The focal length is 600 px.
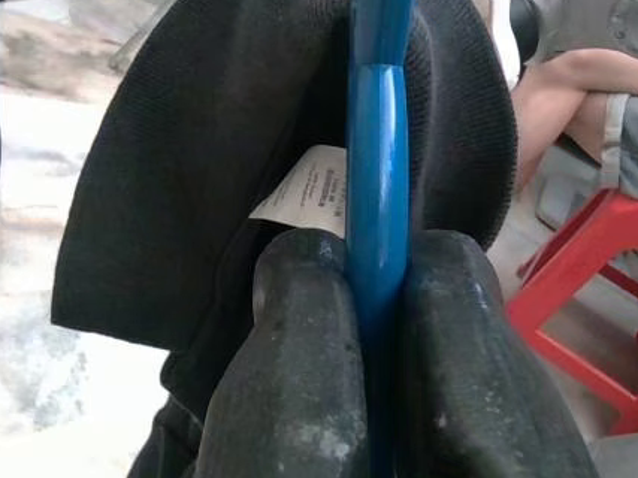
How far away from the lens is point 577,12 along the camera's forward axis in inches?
10.91

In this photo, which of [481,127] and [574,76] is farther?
[574,76]

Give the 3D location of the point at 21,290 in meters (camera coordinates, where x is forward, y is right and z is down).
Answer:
(1.006, -0.502, 0.088)

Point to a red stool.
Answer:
(632, 323)

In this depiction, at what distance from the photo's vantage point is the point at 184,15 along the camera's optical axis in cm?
15.0

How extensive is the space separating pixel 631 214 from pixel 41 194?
41.23 inches

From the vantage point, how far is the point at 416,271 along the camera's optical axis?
8.5cm

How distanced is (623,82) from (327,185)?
36.64 inches

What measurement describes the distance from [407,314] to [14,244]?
1124 mm

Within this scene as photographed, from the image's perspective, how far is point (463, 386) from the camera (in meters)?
0.062

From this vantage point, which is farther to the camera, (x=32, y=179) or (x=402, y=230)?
(x=32, y=179)

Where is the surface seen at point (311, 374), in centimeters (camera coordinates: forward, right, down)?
(6.1, -0.1, 1.4)

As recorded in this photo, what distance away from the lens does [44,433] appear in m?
0.866

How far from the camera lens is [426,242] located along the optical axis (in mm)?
92

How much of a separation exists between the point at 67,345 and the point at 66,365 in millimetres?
35

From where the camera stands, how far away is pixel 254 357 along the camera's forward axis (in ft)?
0.214

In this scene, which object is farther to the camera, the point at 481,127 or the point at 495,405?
the point at 481,127

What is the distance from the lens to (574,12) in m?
0.278
